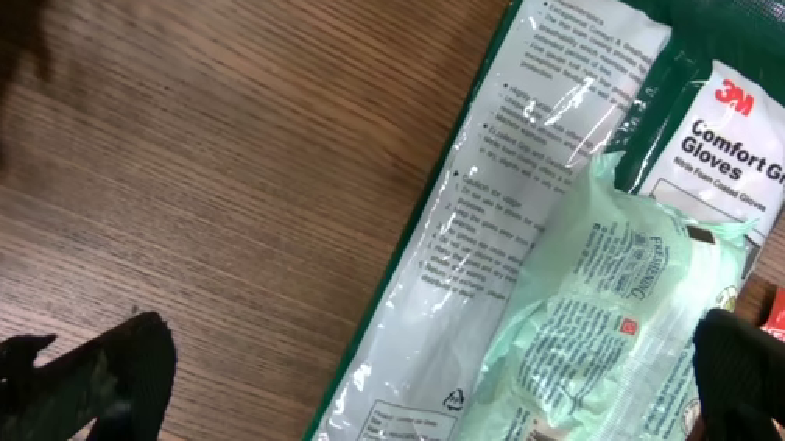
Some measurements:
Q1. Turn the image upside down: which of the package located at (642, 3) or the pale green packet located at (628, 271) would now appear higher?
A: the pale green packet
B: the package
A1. A

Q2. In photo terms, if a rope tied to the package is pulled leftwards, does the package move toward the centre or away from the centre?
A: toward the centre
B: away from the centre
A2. A

